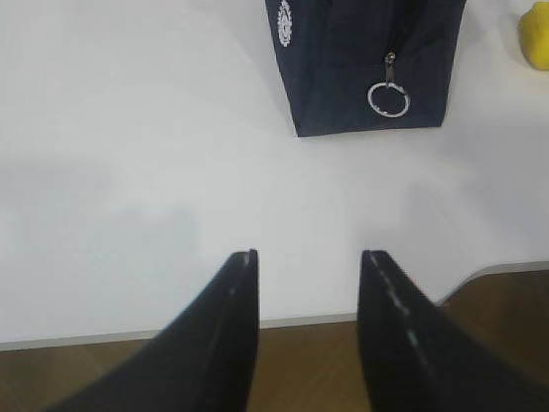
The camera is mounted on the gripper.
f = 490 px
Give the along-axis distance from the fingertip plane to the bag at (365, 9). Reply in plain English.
Looking down the gripper's axis, the fingertips are behind the bag at (365, 9) by 22.3cm.
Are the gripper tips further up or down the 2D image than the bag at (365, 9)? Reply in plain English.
The gripper tips are further down in the 2D image.
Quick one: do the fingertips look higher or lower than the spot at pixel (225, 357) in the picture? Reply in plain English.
The fingertips are higher in the picture.
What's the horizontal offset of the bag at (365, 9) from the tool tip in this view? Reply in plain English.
To be in line with the bag at (365, 9), the fingertips should slide 3.7cm right.
